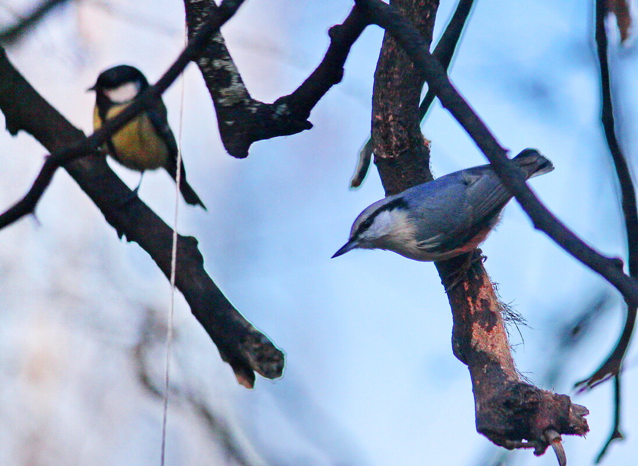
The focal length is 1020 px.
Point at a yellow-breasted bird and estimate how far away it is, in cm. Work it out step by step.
Pixel: (141, 130)
Edge pixels: (102, 71), (205, 209)
Size in pixels = sqrt((205 - 102)**2 + (209 - 71)**2) = 172 px
Physical size ~ 10.4 cm
Distance from the camera = focal length * physical size / size in pixels = 1020 * 10.4 / 172 = 61.7 cm
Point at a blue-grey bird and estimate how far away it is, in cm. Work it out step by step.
Pixel: (440, 214)
Edge pixels: (332, 256), (552, 168)
Size in pixels = sqrt((552 - 332)**2 + (256 - 168)**2) = 237 px
Physical size ~ 15.8 cm
Distance from the camera = focal length * physical size / size in pixels = 1020 * 15.8 / 237 = 68.0 cm
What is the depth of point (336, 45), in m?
0.507
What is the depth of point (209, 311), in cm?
45.4
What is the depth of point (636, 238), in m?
0.515
